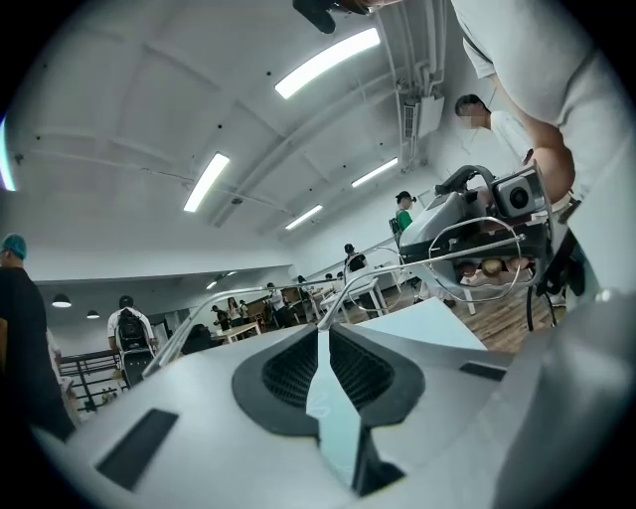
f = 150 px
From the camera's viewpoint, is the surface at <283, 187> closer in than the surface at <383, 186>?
Yes.
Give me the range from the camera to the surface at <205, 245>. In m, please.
About 2.92 metres.
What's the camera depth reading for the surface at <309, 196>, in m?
About 4.10 metres.
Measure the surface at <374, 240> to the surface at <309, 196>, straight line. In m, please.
About 2.33 metres.
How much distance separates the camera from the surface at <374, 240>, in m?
About 4.46 metres.
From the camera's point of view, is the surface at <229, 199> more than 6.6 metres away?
No.
